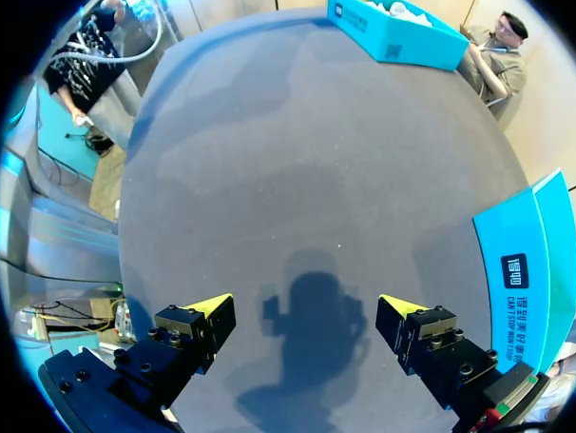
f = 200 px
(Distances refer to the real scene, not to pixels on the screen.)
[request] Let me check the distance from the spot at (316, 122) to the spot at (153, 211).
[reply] Around 12.6 inches
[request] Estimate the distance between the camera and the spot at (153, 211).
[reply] Around 11.8 inches
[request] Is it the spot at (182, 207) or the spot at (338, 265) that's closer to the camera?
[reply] The spot at (338, 265)
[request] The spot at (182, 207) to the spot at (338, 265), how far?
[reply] Around 9.9 inches
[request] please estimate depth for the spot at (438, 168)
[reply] Around 10.2 inches
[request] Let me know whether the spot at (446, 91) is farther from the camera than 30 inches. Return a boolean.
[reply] False
